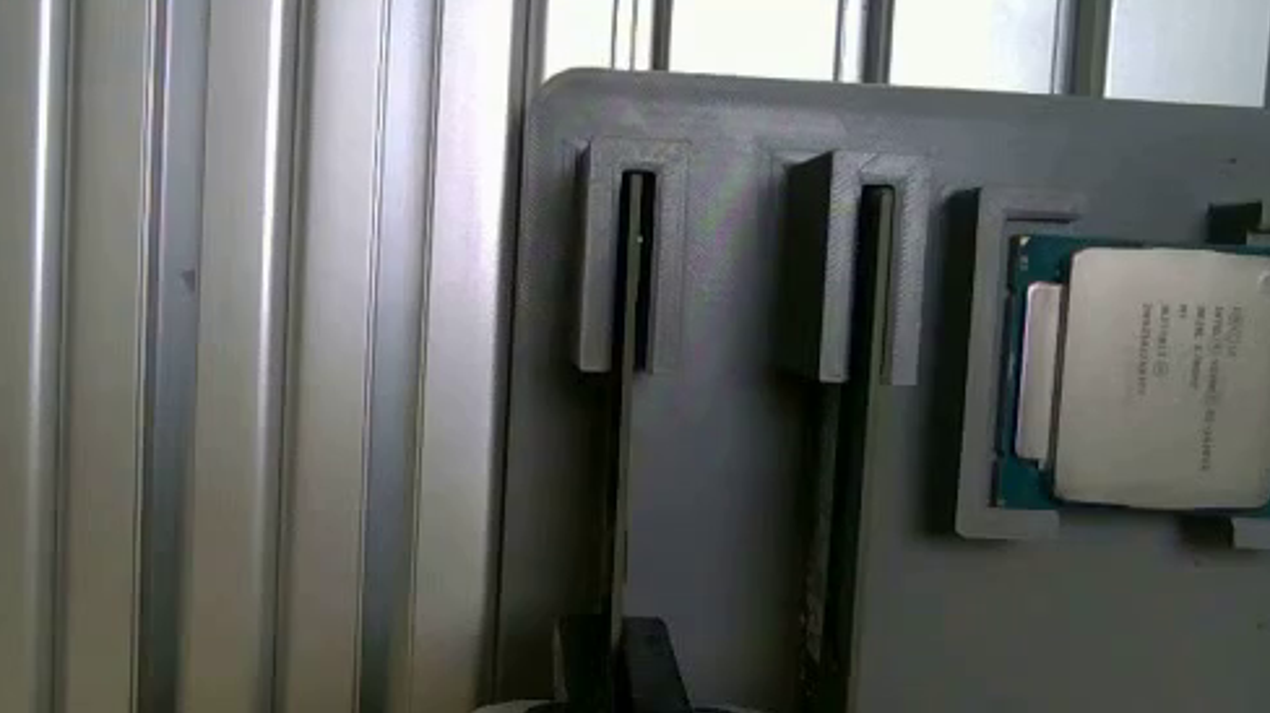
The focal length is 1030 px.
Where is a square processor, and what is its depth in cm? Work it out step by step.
Position in the image: (1148, 373)
Edges: (1152, 509), (1168, 247)
Size in the image = sqrt((1168 - 1152)^2 + (509 - 247)^2) = 262 px
True size ≈ 4.3 cm
Distance from the camera = focal length * true size / size in the image = 1030 * 4.3 / 262 = 16.9 cm
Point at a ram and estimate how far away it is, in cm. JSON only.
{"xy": [628, 399], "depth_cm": 15.5}
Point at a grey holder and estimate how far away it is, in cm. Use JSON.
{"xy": [740, 498], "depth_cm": 17.7}
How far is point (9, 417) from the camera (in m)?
0.181
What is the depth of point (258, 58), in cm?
17.9
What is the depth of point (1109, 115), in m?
0.176
